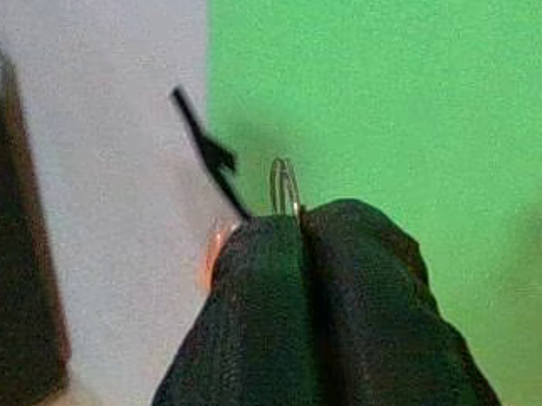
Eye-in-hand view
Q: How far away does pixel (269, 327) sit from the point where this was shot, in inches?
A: 2.6 inches.
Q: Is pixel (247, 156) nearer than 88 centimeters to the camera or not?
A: Yes.
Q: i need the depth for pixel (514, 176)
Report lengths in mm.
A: 268 millimeters.
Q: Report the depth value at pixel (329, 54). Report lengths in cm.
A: 31.7 centimeters.
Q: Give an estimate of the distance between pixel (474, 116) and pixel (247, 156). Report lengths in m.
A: 0.160 meters.
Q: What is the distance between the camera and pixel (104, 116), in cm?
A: 53.8 centimeters.
